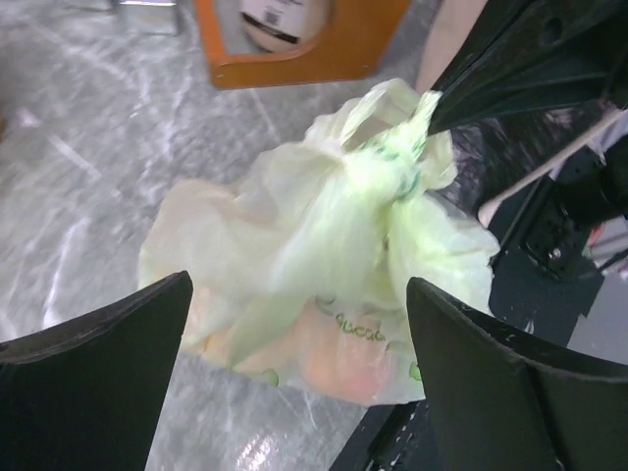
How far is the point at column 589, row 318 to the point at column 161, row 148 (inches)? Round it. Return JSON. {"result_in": 20}
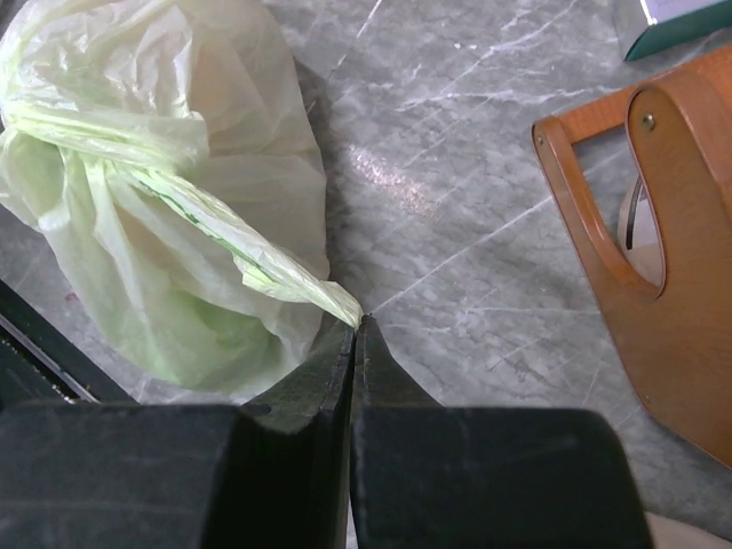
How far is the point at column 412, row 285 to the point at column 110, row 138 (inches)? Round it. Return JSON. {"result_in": 8}
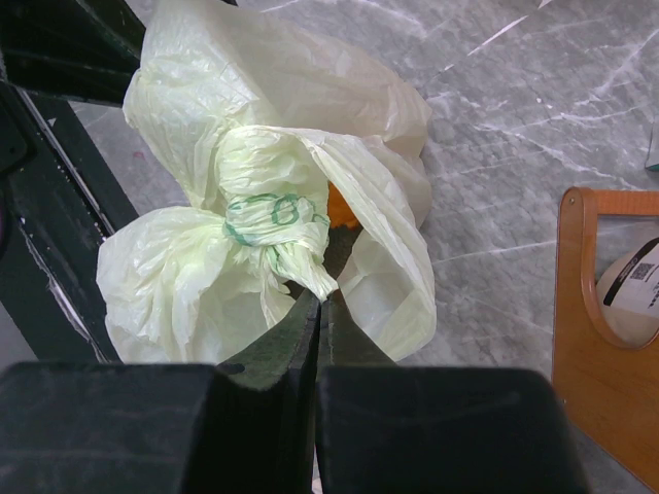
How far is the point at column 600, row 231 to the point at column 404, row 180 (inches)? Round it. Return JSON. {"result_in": 8}
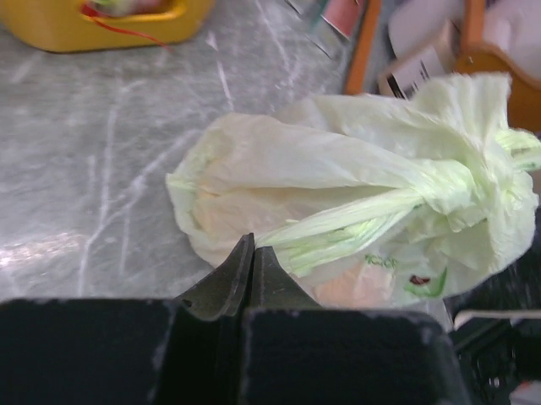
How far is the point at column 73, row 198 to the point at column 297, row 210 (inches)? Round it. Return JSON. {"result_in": 8}
